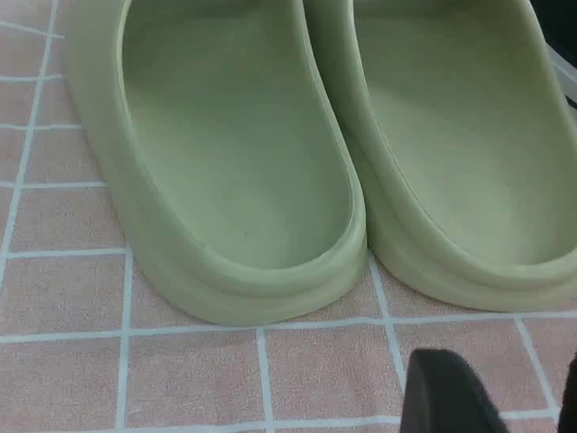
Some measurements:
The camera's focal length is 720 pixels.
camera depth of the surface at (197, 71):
347 mm.
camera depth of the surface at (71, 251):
278 mm.
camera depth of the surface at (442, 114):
333 mm.
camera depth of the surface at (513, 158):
311 mm.
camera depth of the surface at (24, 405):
229 mm.
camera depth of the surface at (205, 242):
243 mm.
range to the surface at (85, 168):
314 mm.
